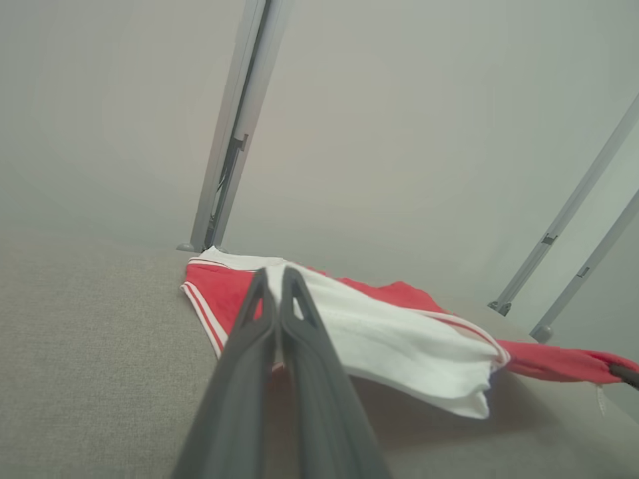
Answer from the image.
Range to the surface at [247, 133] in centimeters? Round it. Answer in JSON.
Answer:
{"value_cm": 66}
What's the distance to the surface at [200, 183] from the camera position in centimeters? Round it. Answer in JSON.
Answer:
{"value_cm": 66}
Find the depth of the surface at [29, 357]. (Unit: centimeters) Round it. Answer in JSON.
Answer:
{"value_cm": 20}
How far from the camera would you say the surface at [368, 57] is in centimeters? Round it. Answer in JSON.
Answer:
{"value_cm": 68}
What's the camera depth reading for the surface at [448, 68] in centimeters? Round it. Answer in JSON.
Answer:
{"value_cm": 74}
